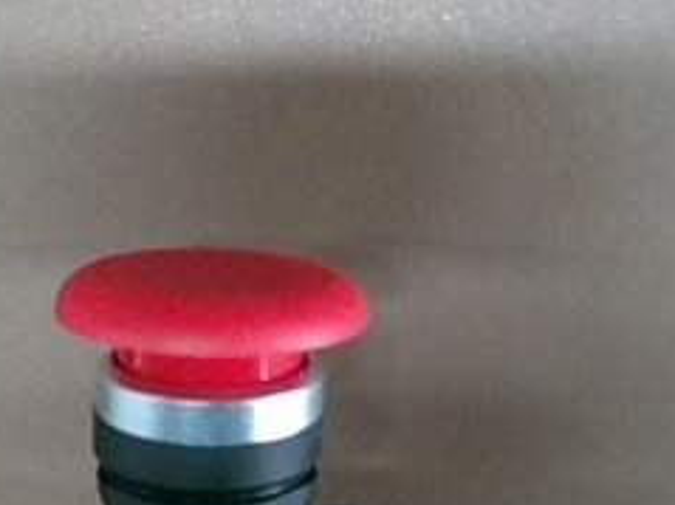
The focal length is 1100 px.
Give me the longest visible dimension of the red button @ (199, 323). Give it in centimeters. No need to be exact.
4
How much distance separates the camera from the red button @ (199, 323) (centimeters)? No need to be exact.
13
